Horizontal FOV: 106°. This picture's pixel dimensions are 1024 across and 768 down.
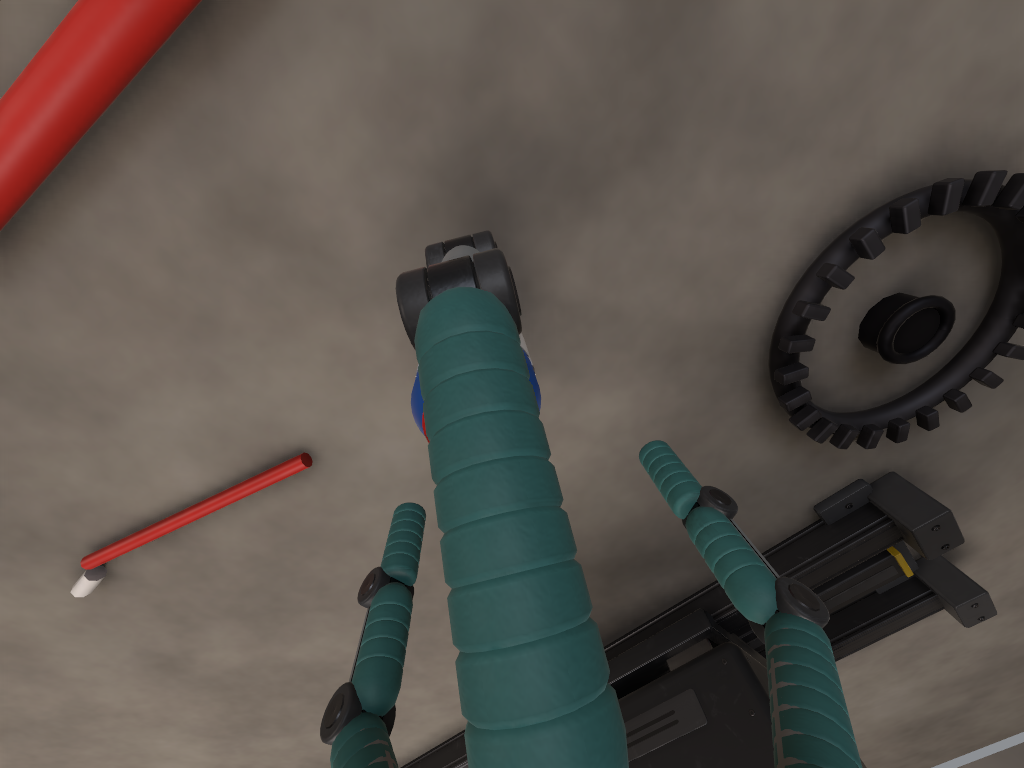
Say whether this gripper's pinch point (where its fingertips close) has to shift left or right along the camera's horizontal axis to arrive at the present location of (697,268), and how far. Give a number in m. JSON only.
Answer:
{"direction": "right", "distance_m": 0.143}

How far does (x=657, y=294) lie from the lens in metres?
0.30

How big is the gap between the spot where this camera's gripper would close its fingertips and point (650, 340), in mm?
195

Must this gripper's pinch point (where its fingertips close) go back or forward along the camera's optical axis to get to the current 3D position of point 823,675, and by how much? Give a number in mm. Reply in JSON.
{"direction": "back", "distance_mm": 80}

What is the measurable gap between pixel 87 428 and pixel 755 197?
54.5 cm

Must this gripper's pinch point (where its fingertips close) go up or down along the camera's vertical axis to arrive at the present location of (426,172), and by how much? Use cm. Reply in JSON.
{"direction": "up", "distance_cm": 15.6}

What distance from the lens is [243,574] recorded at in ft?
1.31

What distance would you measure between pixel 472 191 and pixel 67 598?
22.20 inches

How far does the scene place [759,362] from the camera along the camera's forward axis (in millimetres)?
345

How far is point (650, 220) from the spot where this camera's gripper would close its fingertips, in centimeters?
19.8

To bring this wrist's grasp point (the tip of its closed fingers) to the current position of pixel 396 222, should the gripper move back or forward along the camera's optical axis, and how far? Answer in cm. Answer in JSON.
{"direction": "forward", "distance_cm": 8.7}

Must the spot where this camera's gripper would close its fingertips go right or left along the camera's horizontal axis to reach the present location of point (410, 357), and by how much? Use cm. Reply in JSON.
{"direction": "left", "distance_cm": 8.3}

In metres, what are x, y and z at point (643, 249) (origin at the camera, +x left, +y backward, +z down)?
(-0.098, -0.288, -0.101)

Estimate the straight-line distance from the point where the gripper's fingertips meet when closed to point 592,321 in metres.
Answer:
0.16

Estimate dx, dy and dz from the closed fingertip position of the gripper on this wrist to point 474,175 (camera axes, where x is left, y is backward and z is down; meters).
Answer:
(0.026, -0.079, -0.156)

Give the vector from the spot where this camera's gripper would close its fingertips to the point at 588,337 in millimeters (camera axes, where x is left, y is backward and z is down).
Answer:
(-62, -141, -56)

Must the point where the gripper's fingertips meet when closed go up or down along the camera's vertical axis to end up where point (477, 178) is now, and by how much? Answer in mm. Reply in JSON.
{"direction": "up", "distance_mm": 154}

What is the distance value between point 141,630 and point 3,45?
1.707 ft

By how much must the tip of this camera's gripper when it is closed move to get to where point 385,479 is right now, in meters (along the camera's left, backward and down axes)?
(0.120, -0.187, 0.072)

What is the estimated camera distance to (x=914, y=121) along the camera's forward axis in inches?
10.48
